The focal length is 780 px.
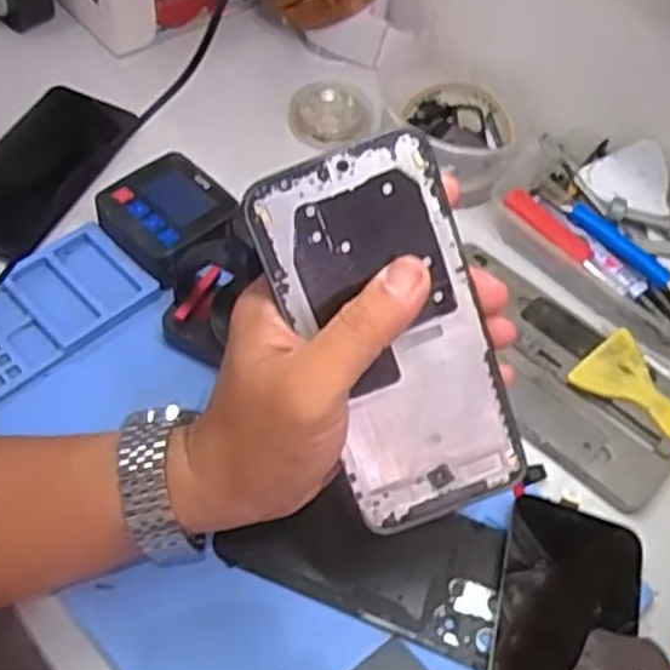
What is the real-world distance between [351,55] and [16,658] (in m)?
0.520

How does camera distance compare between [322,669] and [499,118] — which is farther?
[499,118]

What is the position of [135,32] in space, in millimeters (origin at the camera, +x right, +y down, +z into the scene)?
(-160, -242, 623)

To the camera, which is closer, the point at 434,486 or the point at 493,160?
the point at 434,486

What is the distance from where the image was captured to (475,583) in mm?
394

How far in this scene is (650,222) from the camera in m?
0.521

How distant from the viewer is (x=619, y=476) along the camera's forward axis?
43.7cm

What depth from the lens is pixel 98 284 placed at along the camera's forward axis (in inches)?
18.55

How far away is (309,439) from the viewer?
286 millimetres

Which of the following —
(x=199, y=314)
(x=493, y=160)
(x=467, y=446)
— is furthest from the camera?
(x=493, y=160)

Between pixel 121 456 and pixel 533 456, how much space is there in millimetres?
233

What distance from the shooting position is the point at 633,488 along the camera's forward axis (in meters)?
0.435

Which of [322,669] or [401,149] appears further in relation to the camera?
[322,669]

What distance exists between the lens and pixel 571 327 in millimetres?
488

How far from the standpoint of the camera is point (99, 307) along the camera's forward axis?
17.90 inches

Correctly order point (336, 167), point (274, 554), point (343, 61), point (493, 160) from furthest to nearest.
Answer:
point (343, 61), point (493, 160), point (274, 554), point (336, 167)

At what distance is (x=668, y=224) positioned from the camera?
20.36 inches

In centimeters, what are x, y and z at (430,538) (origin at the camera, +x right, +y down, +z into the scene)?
(4.9, 10.6, 40.6)

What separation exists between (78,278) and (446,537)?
26.7 centimetres

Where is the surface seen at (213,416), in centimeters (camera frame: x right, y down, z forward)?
(-4.8, 3.2, 30.9)

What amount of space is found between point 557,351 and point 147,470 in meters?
0.265

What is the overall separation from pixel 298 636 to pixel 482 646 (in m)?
0.089

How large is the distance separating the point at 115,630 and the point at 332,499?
126 millimetres
